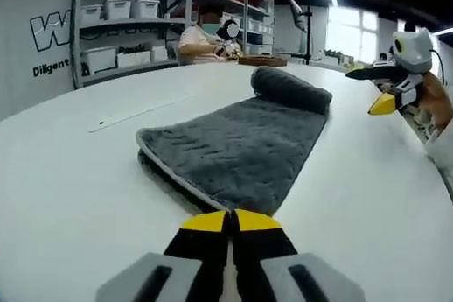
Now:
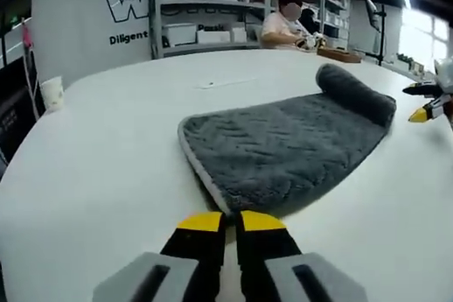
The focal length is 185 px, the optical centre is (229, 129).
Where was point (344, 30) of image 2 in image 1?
[269, 35]
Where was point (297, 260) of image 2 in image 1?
on the gripper
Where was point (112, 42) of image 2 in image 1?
[35, 74]
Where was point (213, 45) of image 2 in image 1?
[134, 67]
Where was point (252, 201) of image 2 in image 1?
moved
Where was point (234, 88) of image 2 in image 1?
[126, 126]
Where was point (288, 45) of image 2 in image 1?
[207, 54]
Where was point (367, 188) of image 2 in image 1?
hidden
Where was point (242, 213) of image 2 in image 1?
on the gripper
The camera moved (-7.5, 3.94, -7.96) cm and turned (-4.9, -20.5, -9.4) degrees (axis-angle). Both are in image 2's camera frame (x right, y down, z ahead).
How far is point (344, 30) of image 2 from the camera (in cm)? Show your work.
In image 1: (269, 35)
Lens distortion: too large to triangulate
Estimated depth: about 351.3 cm
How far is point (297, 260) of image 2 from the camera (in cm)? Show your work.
In image 1: it moves with the camera, so can't triangulate
Estimated depth: about 6.1 cm
